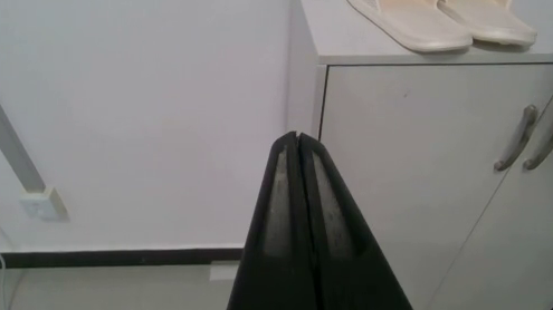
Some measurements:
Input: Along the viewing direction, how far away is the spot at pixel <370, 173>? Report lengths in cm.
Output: 46.7
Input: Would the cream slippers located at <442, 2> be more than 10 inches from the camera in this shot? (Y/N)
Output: Y
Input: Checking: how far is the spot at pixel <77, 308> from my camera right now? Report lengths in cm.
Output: 94.2
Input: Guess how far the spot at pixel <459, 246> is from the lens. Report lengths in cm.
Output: 58.9
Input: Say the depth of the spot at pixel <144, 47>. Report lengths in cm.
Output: 65.2
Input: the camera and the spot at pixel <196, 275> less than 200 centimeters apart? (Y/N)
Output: Y
